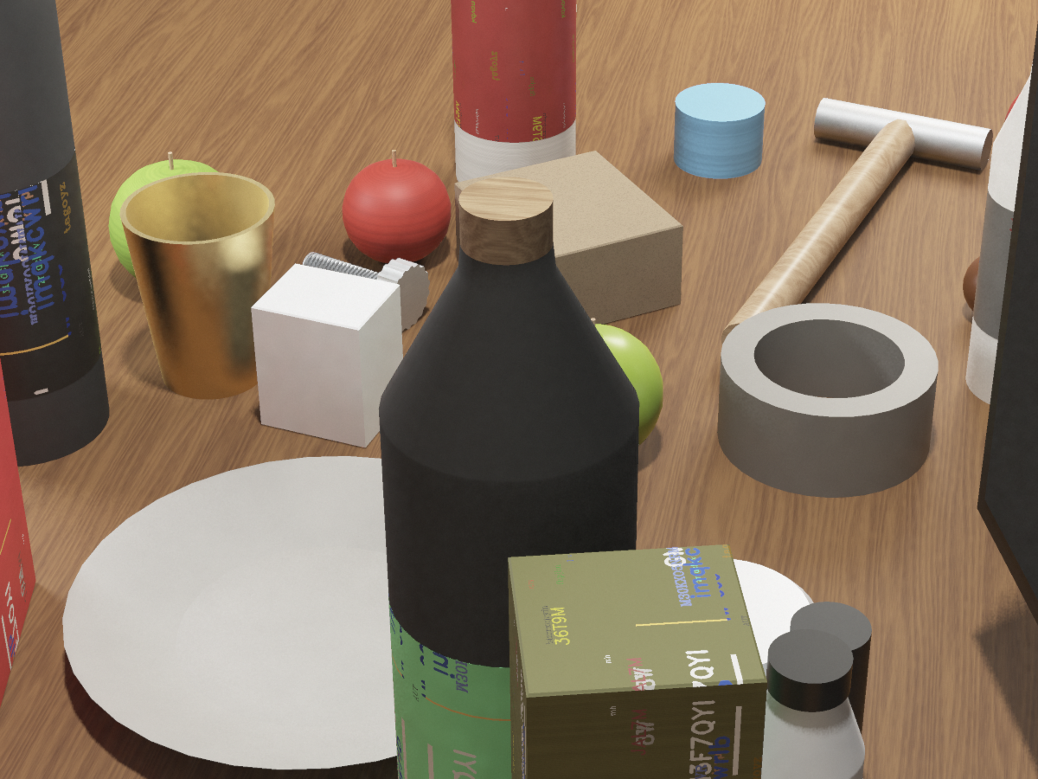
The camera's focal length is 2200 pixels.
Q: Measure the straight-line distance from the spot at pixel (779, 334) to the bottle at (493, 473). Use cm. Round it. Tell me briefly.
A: The 3D distance between the spot at pixel (779, 334) and the bottle at (493, 473) comes to 47cm.
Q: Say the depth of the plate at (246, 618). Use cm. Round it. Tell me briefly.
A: Measured from the camera, the plate at (246, 618) is 101cm away.
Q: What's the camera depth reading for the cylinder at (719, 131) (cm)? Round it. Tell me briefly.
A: The camera is separated from the cylinder at (719, 131) by 137cm.
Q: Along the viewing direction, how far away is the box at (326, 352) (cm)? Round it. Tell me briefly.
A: From the viewpoint of this photo, the box at (326, 352) is 111cm away.
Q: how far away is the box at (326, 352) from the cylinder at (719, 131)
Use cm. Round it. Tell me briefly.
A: Straight-line distance, the cylinder at (719, 131) to the box at (326, 352): 37cm.
